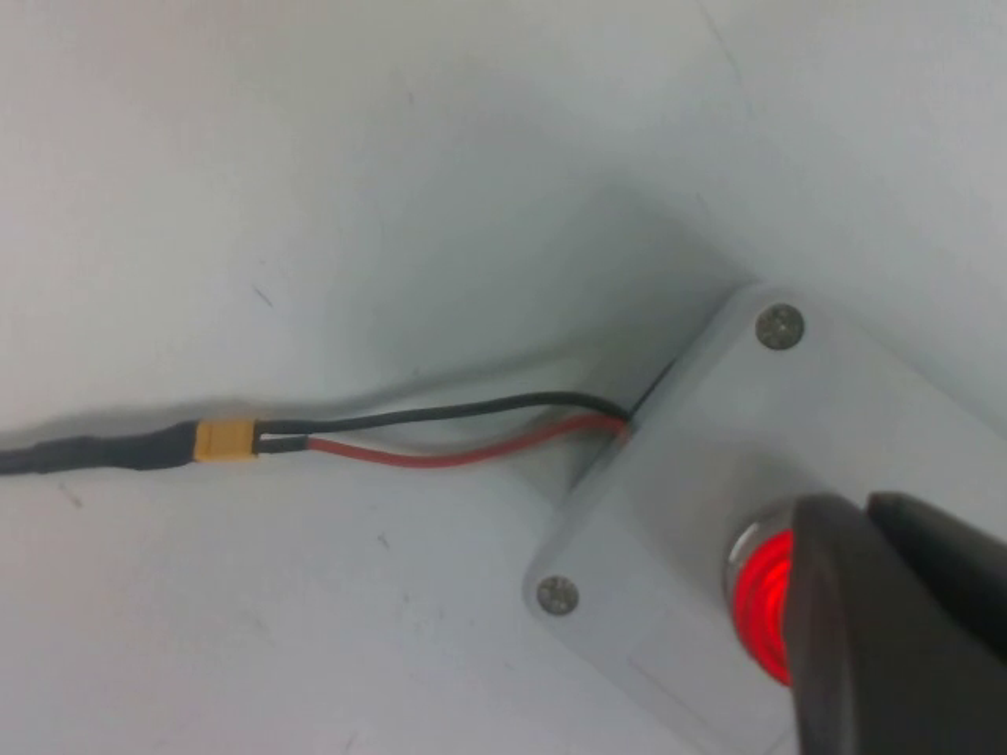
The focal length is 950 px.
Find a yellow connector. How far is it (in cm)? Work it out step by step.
Location: (227, 444)
Endpoints: (195, 441), (254, 441)
Size in pixels = 254 − 195 = 59 px
Physical size ≈ 1.6 cm
Distance from the camera = focal length × physical size / size in pixels = 950 × 1.6 / 59 = 25.8 cm
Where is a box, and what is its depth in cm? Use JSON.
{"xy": [663, 504], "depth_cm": 16.2}
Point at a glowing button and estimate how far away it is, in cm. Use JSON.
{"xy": [759, 606], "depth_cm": 14.5}
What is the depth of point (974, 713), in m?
0.04
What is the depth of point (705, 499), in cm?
16.1
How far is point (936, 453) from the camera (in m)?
0.15
